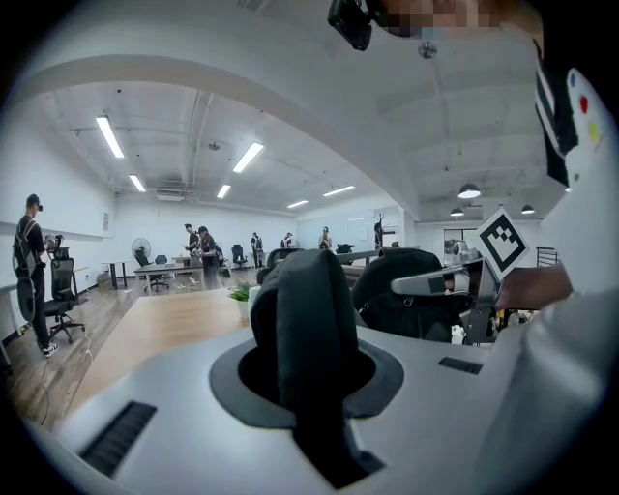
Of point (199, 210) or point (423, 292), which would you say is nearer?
point (423, 292)

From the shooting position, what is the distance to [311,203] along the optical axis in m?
6.092

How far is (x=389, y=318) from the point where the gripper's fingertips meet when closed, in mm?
144

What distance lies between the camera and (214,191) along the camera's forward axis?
4.895 m

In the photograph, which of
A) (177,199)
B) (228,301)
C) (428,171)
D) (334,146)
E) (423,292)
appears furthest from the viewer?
(177,199)

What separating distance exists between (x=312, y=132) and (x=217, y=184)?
5371 millimetres

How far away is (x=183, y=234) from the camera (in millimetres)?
4389

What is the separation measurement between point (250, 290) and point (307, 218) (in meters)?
5.731

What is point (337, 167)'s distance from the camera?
4.498 metres

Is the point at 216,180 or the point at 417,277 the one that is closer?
the point at 417,277

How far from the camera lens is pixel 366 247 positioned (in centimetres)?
539.3

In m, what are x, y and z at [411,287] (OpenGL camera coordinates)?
(0.135, -0.053, -0.165)

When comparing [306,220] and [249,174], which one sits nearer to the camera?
[249,174]

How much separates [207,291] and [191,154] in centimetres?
408.4

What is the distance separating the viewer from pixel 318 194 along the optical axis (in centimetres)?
606.7

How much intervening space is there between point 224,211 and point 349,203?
517.2 cm

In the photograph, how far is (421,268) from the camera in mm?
183

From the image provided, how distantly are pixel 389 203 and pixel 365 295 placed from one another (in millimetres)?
6182

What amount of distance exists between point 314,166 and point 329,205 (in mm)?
1903

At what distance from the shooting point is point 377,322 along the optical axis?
0.639ft

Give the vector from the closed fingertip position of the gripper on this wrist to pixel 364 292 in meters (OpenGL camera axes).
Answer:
(0.077, -0.016, -0.101)

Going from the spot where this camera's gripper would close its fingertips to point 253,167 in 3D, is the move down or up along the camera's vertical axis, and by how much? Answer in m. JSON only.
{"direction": "up", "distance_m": 2.680}

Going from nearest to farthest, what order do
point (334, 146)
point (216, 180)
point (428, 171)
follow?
1. point (334, 146)
2. point (428, 171)
3. point (216, 180)

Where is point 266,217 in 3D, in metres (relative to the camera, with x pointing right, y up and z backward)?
(-1.907, 1.370, -6.380)

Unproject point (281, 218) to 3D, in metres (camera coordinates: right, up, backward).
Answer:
(-1.203, 1.322, -6.434)

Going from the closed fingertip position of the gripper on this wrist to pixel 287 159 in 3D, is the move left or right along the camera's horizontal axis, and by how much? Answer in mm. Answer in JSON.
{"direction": "left", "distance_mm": 631}

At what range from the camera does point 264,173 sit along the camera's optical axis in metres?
4.732
